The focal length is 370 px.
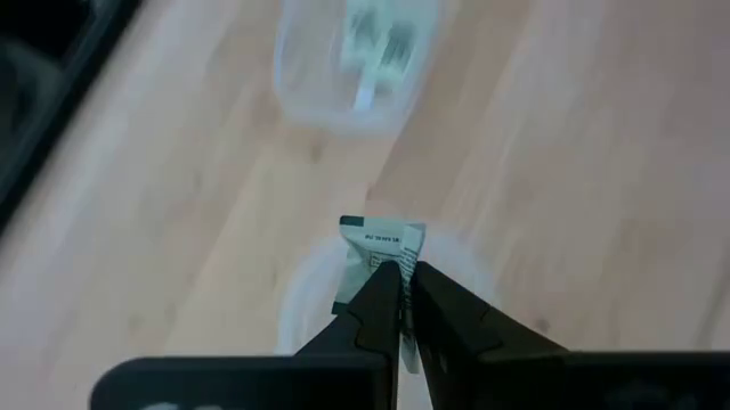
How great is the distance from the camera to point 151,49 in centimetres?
34.7

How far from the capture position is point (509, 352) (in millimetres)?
57

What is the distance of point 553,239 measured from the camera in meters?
0.212

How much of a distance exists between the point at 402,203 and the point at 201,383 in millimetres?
211

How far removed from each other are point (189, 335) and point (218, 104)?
0.601ft

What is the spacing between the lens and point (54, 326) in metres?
0.290

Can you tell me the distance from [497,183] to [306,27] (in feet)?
0.663

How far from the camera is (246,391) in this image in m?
0.036

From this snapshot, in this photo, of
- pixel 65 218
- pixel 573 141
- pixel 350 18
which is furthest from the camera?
pixel 65 218

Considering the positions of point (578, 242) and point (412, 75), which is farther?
point (412, 75)

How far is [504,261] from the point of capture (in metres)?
0.216

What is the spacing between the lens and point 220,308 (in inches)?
10.10

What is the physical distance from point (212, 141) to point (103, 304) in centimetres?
15.2

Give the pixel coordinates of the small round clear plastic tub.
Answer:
(479, 273)

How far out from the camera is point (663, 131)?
21.1 centimetres

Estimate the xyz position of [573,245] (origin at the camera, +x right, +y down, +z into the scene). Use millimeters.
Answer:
(116, 21, 208)

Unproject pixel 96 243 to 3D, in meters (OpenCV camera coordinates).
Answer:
(-0.224, 0.029, 0.301)

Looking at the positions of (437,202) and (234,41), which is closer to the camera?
(437,202)
